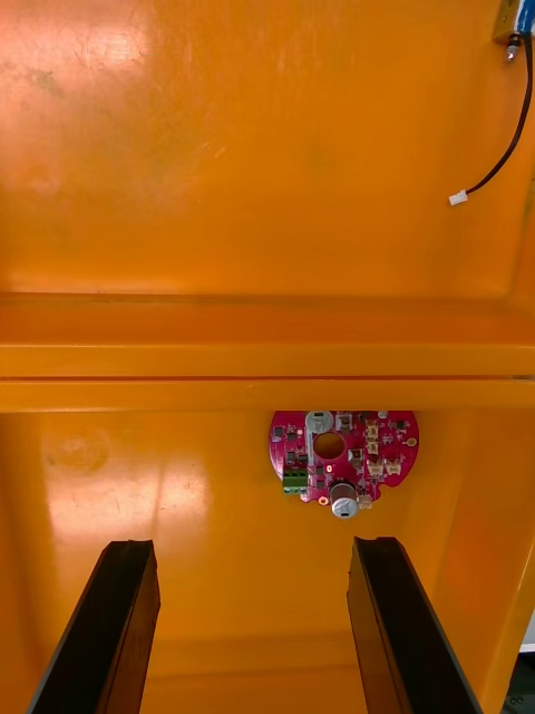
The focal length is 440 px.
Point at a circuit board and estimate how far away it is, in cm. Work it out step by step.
Location: (368, 452)
Opposite edges: (271, 459), (415, 459)
Size in pixels = 415 − 271 = 144 px
Physical size ≈ 8.9 cm
Distance from the camera = focal length × physical size ÷ size in pixels = 440 × 8.9 ÷ 144 = 27.2 cm
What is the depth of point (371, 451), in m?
0.267
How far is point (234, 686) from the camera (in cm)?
34.4
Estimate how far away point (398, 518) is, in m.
0.304
